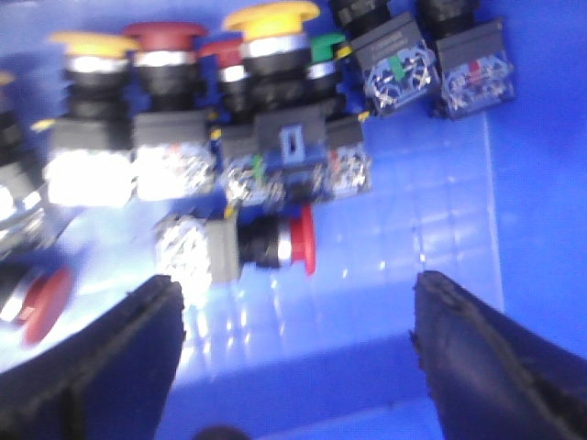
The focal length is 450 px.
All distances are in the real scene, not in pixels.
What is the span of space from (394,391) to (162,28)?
23.8 cm

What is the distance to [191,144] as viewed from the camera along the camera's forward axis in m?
0.21

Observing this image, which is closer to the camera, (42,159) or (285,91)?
(285,91)

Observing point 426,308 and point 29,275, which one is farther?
point 29,275

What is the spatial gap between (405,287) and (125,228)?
0.16 meters

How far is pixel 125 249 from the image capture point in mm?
236

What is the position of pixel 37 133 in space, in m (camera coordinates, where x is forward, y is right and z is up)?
(0.218, -0.124, 0.032)

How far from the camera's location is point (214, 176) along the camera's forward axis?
0.21 metres

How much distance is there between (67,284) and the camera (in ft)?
0.75

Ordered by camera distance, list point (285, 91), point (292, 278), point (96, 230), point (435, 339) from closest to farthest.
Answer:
point (435, 339)
point (285, 91)
point (96, 230)
point (292, 278)

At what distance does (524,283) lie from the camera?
0.25 metres

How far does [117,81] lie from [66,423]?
0.545 ft

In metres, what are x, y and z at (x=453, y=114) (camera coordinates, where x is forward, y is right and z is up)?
(0.221, 0.078, 0.042)

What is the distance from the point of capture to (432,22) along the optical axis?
0.22 metres

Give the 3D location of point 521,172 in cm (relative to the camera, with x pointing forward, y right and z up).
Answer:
(23.6, 11.9, 1.4)

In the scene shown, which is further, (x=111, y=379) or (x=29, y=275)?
(x=29, y=275)

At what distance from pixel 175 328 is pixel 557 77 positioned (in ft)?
0.63

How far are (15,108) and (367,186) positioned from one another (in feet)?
0.57

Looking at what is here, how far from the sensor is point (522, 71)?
0.722ft

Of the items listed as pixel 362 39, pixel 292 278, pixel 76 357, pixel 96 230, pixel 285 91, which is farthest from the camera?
pixel 292 278

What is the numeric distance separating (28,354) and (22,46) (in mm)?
156

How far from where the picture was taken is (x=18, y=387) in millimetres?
64

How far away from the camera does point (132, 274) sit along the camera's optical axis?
0.24 meters
